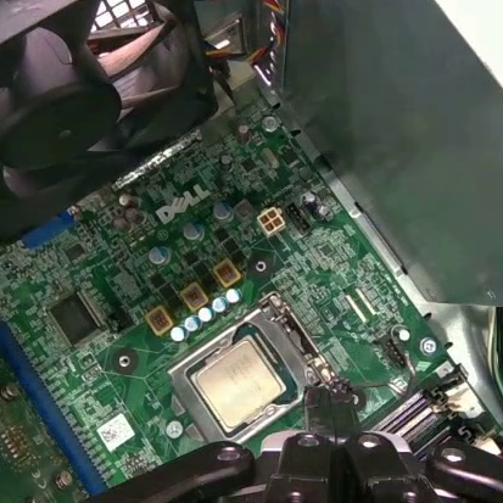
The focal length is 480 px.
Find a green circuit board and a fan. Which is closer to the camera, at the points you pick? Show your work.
Green circuit board: at (137, 250), depth ≈ 22.8 cm
Fan: at (28, 119), depth ≈ 12.2 cm
Comparison: 12.2 < 22.8
Closer to the camera: fan
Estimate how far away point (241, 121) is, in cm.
24.1
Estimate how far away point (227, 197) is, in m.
0.235
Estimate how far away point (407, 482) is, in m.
0.093
